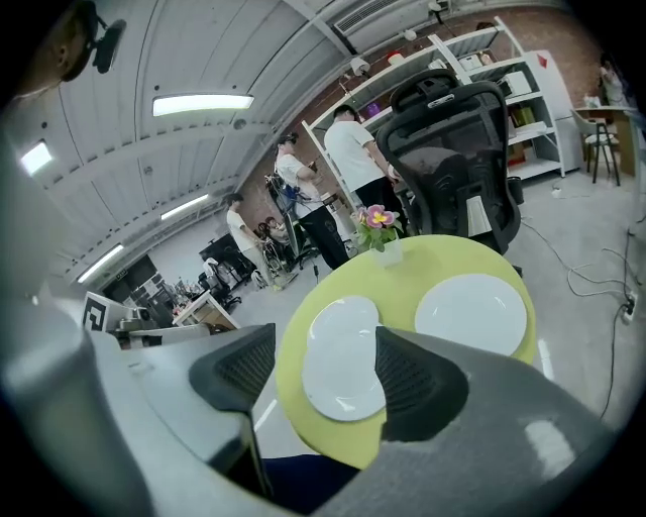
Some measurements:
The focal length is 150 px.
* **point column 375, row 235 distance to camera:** 0.30 metres
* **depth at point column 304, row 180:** 1.28 metres
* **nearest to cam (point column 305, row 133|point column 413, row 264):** Point column 413, row 264
